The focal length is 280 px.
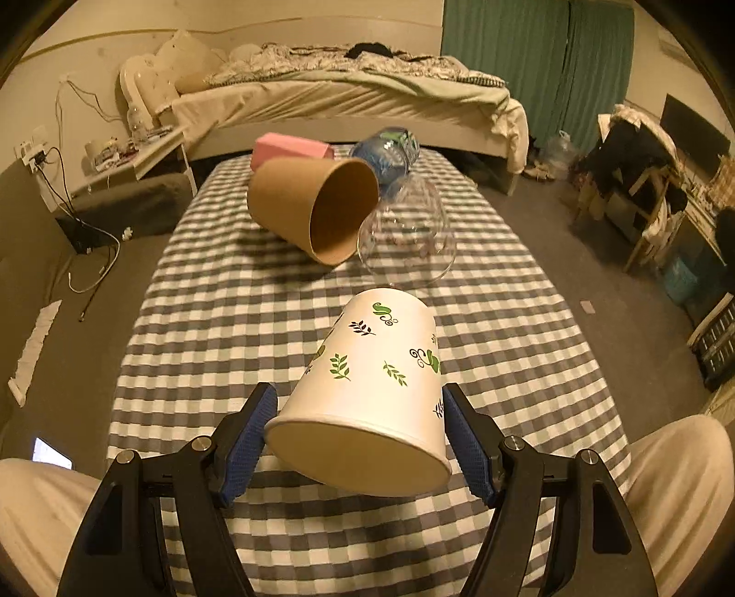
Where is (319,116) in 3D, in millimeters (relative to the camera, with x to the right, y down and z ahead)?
(-180, -930, 1082)

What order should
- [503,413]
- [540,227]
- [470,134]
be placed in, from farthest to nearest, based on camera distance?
[540,227] → [470,134] → [503,413]

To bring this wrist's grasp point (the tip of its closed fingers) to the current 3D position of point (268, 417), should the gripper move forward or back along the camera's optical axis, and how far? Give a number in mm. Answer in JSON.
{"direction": "back", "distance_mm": 34}

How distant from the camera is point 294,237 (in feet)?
0.681

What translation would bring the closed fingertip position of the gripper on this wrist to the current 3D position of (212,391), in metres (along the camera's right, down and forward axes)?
(-0.095, 0.016, 0.034)

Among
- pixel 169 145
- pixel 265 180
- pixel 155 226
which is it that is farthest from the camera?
pixel 169 145

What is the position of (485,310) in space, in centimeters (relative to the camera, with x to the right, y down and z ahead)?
(10.5, -0.3, 21.6)

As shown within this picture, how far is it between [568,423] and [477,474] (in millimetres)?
150

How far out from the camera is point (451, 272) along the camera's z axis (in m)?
0.243

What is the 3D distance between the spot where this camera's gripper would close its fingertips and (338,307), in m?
0.092

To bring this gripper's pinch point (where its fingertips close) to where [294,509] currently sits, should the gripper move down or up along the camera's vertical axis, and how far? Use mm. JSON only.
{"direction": "down", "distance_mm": 71}

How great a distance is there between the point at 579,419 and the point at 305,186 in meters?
0.268

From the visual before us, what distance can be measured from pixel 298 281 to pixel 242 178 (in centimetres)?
23.9

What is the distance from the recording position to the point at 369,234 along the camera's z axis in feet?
0.861

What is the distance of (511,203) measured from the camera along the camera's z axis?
1431 millimetres

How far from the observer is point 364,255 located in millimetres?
250

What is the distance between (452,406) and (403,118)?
1422 millimetres

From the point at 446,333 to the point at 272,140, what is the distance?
1.017ft

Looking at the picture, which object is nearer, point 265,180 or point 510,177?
point 265,180

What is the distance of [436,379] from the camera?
0.340 ft

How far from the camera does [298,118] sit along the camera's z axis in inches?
41.93

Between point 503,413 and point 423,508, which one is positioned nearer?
point 423,508

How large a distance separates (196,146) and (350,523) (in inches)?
61.55

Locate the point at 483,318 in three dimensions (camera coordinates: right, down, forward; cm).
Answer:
(10.1, 0.3, 21.2)

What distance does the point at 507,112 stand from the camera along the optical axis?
105.7 cm

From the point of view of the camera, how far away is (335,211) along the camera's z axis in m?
0.248

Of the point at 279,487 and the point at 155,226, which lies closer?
the point at 279,487
